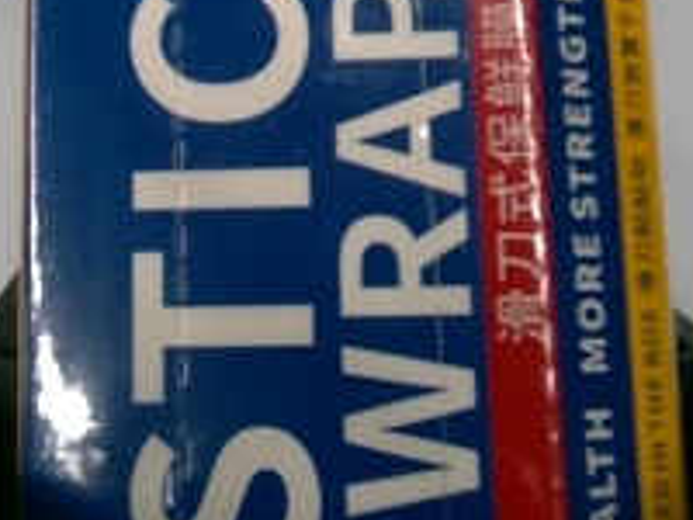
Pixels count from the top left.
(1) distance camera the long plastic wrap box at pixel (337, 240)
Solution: 7.5 centimeters
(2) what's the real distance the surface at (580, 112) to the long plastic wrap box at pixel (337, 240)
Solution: 2.7 centimeters
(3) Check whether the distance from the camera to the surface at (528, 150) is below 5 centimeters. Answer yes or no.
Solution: no
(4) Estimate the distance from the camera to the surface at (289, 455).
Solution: 7.3 centimeters
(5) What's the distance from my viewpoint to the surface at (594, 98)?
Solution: 7.8 centimeters
